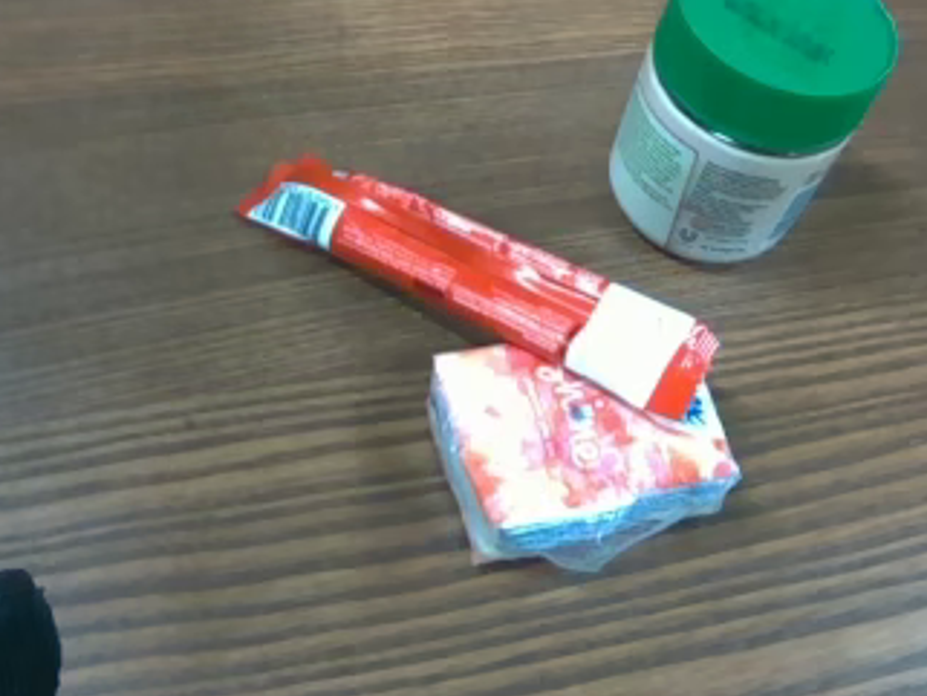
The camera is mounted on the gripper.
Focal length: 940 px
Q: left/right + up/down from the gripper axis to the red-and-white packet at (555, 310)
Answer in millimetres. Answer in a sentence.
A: It's 4 mm right and 45 mm down in the gripper's frame.
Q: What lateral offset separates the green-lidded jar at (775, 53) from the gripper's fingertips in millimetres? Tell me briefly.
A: 63 mm right, roughly.
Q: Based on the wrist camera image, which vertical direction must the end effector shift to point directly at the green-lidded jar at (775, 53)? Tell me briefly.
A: That's a move up.
